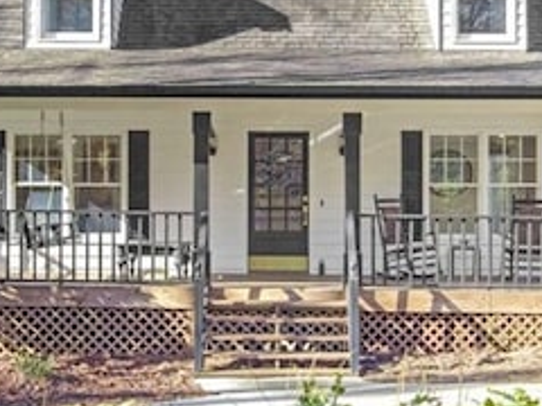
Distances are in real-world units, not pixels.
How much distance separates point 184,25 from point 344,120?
10.2 ft

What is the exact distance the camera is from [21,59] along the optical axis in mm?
12533

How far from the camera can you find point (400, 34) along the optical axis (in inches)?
528

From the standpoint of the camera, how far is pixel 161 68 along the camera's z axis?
40.2 ft

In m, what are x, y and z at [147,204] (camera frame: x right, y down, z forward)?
(-1.77, 0.02, 13.67)

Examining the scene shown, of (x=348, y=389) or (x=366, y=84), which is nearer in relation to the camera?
(x=348, y=389)

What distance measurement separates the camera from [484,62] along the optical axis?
1263cm

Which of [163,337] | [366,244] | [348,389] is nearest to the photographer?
[348,389]

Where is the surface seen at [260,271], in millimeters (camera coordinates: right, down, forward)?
(-154, 1014, 14062)

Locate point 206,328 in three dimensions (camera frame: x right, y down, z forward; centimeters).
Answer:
(-76, 148, 1129)

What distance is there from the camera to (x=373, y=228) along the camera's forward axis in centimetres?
1251

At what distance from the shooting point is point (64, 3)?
43.5ft

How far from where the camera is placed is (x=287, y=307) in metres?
11.5

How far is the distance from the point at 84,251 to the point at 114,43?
2.96 metres

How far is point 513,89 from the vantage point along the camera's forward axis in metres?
11.7

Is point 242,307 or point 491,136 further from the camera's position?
point 491,136

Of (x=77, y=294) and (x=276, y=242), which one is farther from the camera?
(x=276, y=242)

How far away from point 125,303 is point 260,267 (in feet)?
10.2

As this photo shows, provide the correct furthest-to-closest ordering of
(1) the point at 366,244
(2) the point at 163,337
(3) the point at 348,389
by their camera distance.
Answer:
(1) the point at 366,244, (2) the point at 163,337, (3) the point at 348,389

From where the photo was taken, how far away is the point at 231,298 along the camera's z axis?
1158 centimetres

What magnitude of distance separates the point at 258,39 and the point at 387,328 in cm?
437

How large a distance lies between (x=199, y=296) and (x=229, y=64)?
10.5ft

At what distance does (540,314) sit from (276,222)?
4230mm
